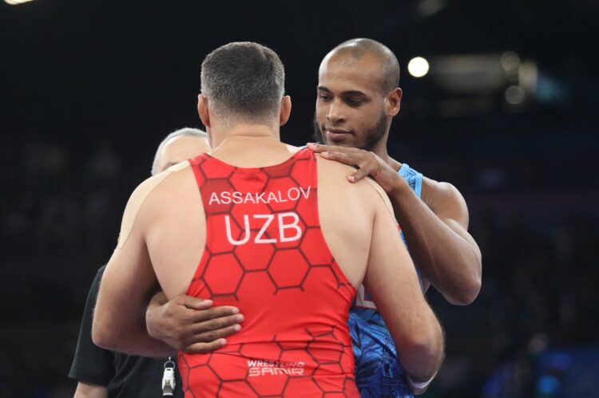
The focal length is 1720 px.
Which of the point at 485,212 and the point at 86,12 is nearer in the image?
the point at 86,12

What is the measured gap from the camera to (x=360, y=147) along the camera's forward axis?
263 inches

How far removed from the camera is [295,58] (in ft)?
75.0

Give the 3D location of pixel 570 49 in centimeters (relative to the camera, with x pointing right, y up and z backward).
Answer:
(471, 261, -2981)

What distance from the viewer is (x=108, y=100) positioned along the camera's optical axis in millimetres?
25828

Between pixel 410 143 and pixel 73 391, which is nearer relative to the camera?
pixel 73 391

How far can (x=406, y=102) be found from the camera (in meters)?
30.6

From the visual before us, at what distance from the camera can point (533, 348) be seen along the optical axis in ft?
64.4

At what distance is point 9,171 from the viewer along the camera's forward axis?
2592cm

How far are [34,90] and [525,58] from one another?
9154 millimetres

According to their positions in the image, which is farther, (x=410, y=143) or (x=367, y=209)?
(x=410, y=143)

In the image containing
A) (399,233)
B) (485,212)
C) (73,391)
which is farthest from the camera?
(485,212)

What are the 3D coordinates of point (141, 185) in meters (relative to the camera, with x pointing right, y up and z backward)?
(-0.46, 0.04, -4.99)

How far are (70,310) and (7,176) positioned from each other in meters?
3.16

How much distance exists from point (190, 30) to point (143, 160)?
23.2 feet

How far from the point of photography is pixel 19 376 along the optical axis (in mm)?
20406

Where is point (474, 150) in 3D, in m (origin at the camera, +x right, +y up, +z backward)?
(3.08, 0.86, -30.31)

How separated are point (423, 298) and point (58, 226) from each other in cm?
2034

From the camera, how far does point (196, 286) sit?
15.6ft

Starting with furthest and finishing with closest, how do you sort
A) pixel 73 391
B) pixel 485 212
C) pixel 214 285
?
1. pixel 485 212
2. pixel 73 391
3. pixel 214 285

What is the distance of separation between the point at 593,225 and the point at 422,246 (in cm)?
1973

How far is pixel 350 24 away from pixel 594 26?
713cm

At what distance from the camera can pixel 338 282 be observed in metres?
4.78
